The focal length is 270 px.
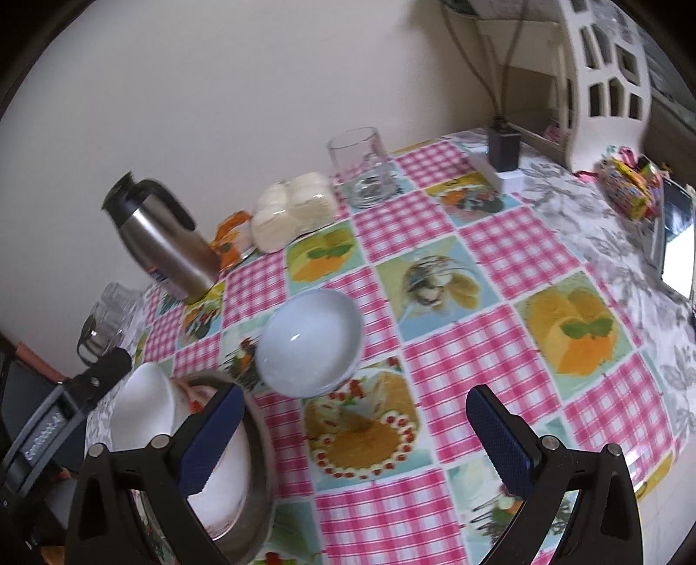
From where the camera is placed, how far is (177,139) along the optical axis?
1.262 ft

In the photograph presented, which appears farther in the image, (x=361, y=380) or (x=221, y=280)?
(x=221, y=280)

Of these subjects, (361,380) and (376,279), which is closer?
(361,380)

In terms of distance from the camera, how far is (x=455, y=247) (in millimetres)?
311

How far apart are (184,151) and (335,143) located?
33.5 cm

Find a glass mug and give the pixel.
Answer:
(363, 170)

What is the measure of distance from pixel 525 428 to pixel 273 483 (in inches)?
7.41

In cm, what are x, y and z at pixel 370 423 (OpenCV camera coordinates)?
(1.7, 11.0, 23.5)

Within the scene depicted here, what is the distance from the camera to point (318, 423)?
0.25 meters

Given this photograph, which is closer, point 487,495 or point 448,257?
point 487,495

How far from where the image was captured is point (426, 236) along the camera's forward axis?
1.097 feet

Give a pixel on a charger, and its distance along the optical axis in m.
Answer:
(500,161), 0.303 m

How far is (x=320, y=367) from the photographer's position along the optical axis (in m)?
0.27

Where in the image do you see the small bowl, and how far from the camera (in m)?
(311, 343), 0.285 m

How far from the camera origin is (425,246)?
1.074 feet

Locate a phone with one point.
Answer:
(677,248)

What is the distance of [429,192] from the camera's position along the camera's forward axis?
386mm

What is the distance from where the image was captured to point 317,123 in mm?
451

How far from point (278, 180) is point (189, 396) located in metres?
0.48

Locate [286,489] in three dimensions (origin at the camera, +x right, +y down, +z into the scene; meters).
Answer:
(-0.067, 0.186, 0.220)

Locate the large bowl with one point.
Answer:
(144,409)

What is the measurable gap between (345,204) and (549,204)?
338mm
